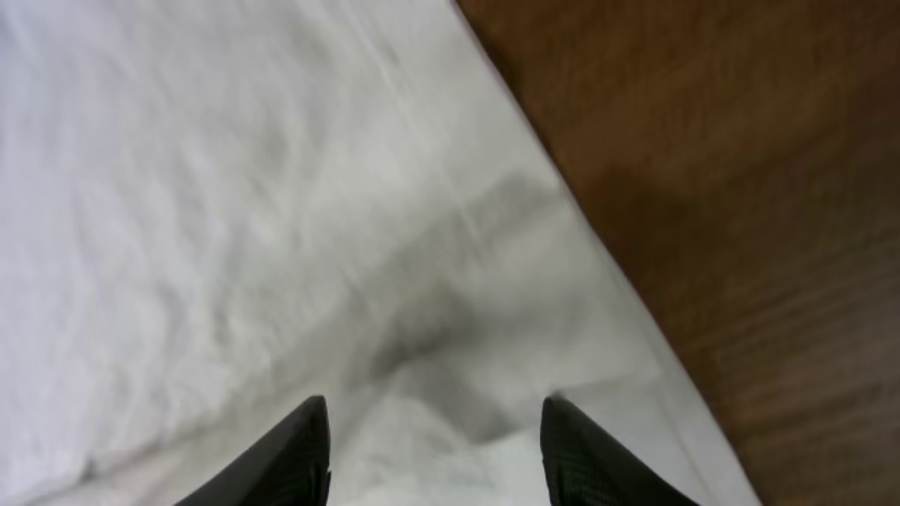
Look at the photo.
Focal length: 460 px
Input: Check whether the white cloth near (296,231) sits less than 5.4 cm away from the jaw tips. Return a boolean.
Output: false
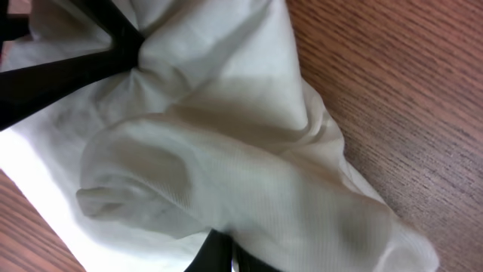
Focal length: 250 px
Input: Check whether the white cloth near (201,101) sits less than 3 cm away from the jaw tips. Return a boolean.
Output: false
